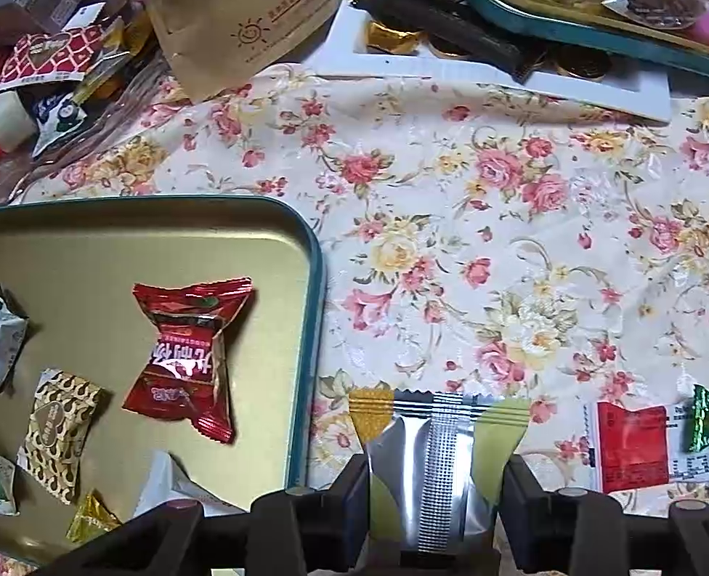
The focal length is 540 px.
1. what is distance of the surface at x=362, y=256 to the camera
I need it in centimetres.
Roughly 29.5 centimetres from the viewpoint.
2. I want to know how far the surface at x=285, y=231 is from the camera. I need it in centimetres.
29.7 centimetres or so.
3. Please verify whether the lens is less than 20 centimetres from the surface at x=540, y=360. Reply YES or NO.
NO
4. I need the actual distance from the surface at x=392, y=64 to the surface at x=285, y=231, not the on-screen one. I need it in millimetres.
Estimated: 126 millimetres.
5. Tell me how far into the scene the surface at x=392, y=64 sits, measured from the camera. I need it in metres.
Roughly 0.320 metres from the viewpoint.
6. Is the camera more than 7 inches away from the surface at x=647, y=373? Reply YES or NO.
YES
